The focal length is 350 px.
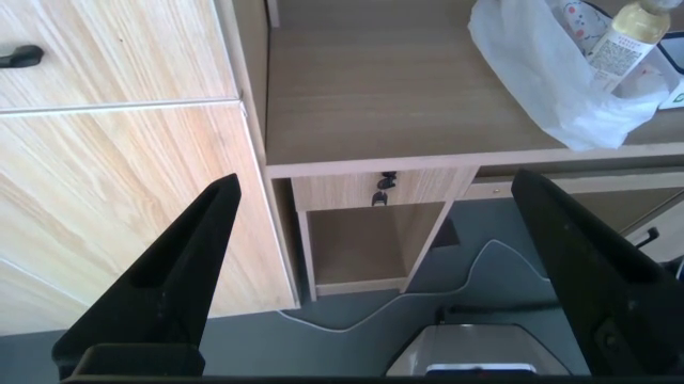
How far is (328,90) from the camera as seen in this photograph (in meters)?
0.563

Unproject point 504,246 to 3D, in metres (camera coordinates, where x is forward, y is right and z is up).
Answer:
(1.202, 0.572, -0.160)

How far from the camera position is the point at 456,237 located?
121.2 centimetres

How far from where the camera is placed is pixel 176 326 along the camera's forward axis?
8.3 centimetres

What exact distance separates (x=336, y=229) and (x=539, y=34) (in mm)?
737

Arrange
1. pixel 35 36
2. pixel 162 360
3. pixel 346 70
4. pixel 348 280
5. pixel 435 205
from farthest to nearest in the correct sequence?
pixel 348 280 → pixel 435 205 → pixel 346 70 → pixel 35 36 → pixel 162 360

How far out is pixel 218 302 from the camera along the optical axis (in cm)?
89.8

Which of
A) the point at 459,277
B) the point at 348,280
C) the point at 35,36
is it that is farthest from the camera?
the point at 459,277

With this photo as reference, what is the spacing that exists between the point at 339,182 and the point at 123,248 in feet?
1.354

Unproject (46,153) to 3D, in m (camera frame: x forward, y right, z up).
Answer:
(0.419, -0.351, 0.058)

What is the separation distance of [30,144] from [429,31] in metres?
0.646

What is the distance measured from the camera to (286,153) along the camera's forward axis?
0.489 m

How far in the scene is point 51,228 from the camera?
55.5 cm

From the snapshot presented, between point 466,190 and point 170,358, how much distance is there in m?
0.594

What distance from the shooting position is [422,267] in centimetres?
115.4

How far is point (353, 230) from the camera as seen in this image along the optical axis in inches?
42.70

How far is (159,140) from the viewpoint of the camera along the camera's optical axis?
0.419 metres

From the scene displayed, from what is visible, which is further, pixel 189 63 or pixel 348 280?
pixel 348 280

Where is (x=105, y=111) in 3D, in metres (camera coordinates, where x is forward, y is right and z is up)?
(0.378, -0.254, 0.097)

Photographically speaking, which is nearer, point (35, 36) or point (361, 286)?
point (35, 36)

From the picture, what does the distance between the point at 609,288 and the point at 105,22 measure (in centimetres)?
38.9

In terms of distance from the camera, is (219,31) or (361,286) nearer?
(219,31)

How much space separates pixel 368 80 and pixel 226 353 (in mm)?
868
